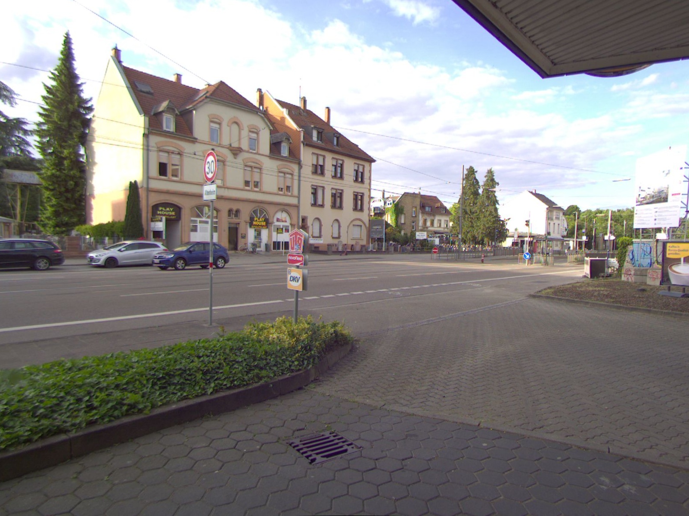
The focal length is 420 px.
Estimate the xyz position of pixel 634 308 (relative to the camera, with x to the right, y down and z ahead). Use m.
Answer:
(6.98, 1.17, 10.08)

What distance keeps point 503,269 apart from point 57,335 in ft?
79.1

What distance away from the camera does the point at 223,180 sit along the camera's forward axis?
3811 centimetres

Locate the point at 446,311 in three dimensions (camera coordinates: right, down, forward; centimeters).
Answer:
(260, 132, 1074)

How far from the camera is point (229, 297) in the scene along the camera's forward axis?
12.4 m

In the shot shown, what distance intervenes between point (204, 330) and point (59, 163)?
4087 cm

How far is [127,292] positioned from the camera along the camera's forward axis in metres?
12.4

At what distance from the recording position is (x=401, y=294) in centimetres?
1396

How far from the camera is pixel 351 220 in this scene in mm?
51526

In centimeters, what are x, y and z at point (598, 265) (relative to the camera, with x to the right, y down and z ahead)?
(1383, 40, 2286)

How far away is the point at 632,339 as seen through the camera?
702 cm

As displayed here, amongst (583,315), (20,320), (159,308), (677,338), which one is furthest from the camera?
(159,308)

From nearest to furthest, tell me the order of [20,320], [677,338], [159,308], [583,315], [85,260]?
[677,338] < [20,320] < [583,315] < [159,308] < [85,260]

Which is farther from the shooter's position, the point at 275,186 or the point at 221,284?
the point at 275,186

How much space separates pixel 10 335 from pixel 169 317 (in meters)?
2.80

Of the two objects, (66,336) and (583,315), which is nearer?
(66,336)

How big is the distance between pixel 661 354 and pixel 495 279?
14.4 meters

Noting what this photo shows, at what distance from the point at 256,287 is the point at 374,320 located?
6.20 meters

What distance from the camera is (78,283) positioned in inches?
566

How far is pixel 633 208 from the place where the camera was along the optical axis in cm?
1897

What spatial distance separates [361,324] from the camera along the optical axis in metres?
9.03

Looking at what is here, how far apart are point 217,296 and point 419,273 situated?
11.9 meters

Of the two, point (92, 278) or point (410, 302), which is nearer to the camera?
point (410, 302)
